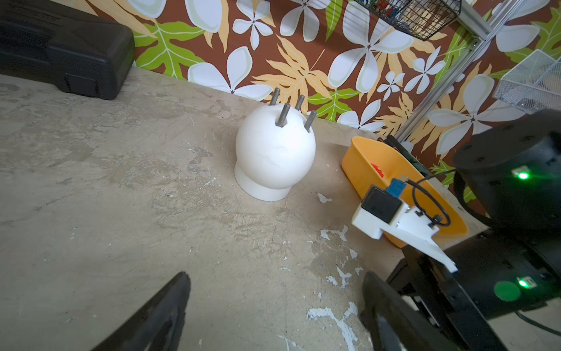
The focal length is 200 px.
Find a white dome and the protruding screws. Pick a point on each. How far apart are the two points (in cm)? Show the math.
White dome: at (273, 152), depth ≈ 24.1 cm
Protruding screws: at (285, 111), depth ≈ 24.0 cm
Offset across the image ≈ 4.9 cm
Depth offset = 24.1 - 24.0 = 0.1 cm
Straight-line distance = √(offset across the image² + depth offset²) = √(4.9² + 0.1²) = 4.9 cm
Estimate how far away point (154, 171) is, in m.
0.259
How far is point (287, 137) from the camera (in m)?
0.242
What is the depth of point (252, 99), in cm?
54.6
